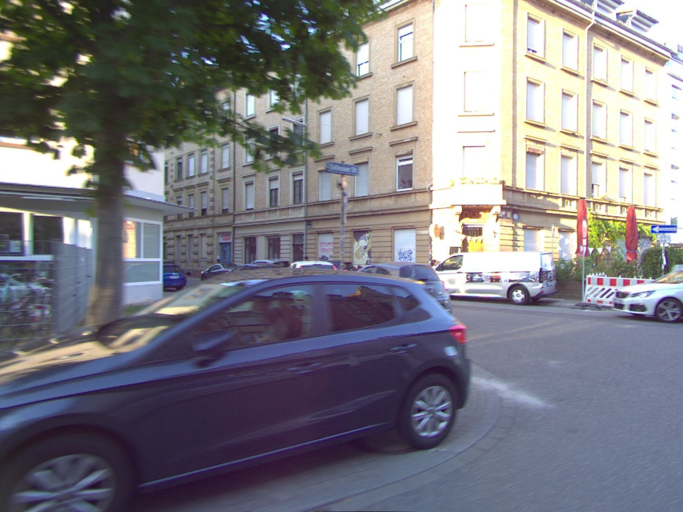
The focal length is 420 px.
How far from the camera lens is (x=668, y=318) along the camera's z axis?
10.2m

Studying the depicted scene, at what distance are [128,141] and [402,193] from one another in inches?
759

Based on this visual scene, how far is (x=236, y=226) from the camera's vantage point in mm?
33398

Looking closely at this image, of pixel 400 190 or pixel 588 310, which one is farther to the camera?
pixel 400 190

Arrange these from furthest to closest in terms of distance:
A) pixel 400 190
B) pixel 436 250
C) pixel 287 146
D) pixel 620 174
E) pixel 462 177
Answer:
pixel 620 174 > pixel 400 190 > pixel 436 250 > pixel 462 177 > pixel 287 146

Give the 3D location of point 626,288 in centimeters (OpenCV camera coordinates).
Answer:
(800, 88, 1130)

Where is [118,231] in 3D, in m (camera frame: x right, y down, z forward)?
(-2.25, -0.24, 4.41)

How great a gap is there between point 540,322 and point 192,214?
33.5m

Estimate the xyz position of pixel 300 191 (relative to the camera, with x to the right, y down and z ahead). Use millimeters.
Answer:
(-2705, -4163, 28337)

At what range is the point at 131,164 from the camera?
4589 mm

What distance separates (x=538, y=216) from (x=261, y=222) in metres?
18.8

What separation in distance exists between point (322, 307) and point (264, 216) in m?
28.2

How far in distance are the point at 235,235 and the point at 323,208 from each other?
973cm

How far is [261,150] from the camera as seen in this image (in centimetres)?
508

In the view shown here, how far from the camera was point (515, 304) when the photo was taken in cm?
1350

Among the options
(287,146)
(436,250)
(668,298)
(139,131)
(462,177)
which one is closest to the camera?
(139,131)

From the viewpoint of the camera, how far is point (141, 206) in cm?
1484

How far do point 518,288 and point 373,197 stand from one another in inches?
441

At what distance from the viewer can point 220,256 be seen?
35.7m

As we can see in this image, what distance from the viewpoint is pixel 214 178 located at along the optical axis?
3561 centimetres

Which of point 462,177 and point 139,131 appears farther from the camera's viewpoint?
point 462,177

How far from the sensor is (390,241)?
23.4 meters
